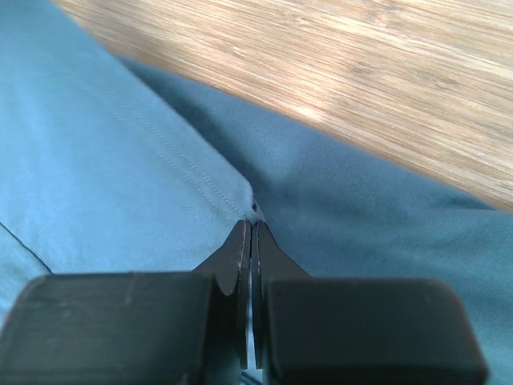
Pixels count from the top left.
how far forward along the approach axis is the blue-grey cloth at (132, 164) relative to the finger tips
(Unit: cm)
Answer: 5.8 cm.
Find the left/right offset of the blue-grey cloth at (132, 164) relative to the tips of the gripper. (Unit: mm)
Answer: Left by 77 mm.
